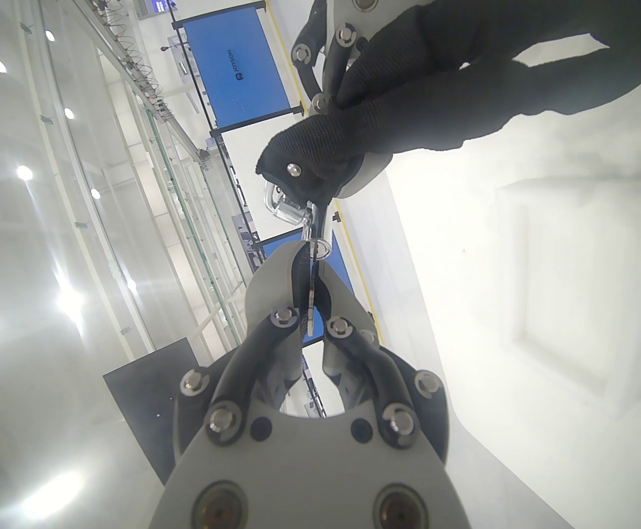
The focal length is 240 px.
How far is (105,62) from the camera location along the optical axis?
4237 mm

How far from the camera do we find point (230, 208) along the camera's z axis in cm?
494.9

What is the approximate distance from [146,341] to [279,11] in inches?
196.97

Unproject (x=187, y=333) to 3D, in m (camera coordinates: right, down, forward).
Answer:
(-2.421, 1.332, 4.619)

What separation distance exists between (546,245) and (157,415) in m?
4.107

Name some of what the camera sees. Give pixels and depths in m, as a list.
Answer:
- blue partition panel [234, 75]: 2.819 m

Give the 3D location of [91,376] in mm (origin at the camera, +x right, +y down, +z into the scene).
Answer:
(-3067, 1560, 3143)

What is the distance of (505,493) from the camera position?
1588 millimetres

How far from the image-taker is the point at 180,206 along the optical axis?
487.0cm

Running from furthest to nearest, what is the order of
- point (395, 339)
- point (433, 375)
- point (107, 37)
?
point (107, 37), point (395, 339), point (433, 375)

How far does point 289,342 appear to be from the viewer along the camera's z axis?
0.088 metres

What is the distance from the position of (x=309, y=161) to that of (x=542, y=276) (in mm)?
360

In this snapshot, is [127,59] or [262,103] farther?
[127,59]

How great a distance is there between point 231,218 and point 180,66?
2.823 meters

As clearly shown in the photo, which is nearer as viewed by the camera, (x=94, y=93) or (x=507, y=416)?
(x=507, y=416)

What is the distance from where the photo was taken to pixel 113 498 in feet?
8.885

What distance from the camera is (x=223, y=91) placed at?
2.833m

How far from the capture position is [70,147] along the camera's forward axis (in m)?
3.708
